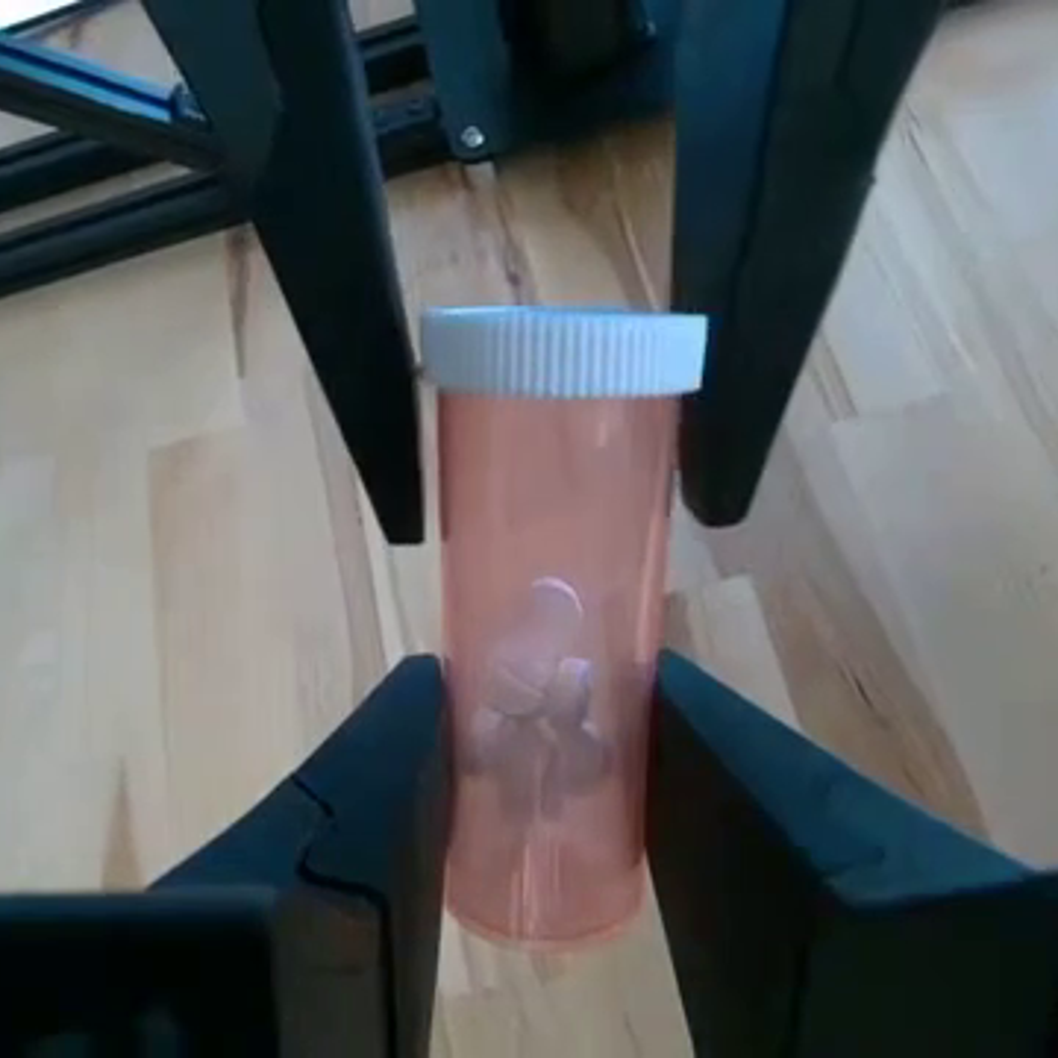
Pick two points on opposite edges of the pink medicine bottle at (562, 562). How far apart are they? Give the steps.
Physical size ≈ 6.2 cm
Endpoints: (562, 310), (562, 941)
Size in the image = 941 − 310 = 631 px
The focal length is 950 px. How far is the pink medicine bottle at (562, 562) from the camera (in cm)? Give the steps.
Depth = focal length × physical size ÷ size in the image = 950 × 6.2 ÷ 631 = 9.3 cm
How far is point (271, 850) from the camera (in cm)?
6.3
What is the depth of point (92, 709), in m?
0.360
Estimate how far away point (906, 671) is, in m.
0.308
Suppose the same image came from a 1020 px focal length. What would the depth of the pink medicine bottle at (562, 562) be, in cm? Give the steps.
Depth = focal length × physical size ÷ size in the image = 1020 × 6.2 ÷ 631 = 10.0 cm
